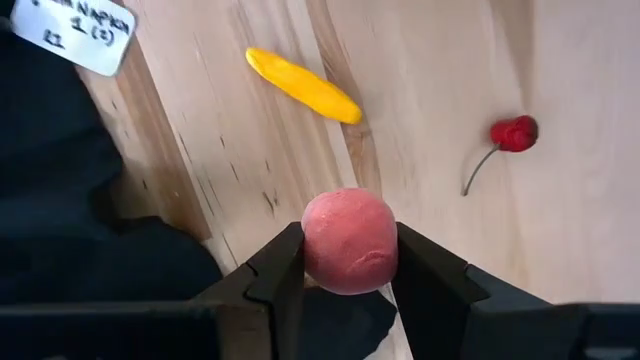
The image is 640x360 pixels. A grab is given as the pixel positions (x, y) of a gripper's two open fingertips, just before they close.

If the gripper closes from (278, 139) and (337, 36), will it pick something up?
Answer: Yes

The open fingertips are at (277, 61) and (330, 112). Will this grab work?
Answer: No

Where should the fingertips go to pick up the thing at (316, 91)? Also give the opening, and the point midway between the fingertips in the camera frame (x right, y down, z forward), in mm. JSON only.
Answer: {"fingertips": [[286, 118], [323, 55]], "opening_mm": 38, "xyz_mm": [-9, -51, 172]}

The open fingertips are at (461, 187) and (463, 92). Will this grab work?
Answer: No

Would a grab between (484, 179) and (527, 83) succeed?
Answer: Yes

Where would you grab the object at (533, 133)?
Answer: [[502, 170], [514, 96]]

